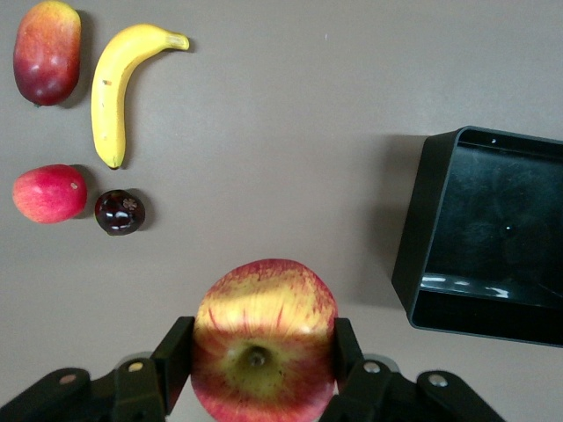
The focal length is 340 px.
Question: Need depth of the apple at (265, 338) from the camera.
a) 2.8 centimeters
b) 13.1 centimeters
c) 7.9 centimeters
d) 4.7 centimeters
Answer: b

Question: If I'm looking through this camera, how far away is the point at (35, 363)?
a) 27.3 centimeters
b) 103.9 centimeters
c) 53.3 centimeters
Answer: c

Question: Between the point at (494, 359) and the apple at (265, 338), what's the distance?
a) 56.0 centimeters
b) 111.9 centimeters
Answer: a

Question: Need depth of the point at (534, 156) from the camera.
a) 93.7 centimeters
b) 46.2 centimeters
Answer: b

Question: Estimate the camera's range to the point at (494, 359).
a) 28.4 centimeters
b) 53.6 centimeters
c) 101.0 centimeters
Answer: b

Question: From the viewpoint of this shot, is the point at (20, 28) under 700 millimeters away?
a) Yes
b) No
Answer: a

